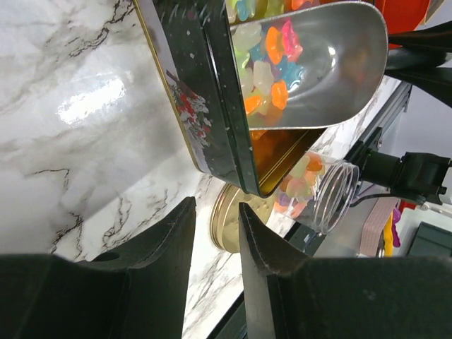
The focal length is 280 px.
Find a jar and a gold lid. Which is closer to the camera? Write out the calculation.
Jar: pixel (314, 195), depth ≈ 28.3 cm
Gold lid: pixel (224, 213), depth ≈ 22.6 cm
Compare the depths: 22.6 < 28.3
Closer: gold lid
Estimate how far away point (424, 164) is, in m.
0.471
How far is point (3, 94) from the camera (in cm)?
10.3
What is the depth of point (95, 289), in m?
0.046
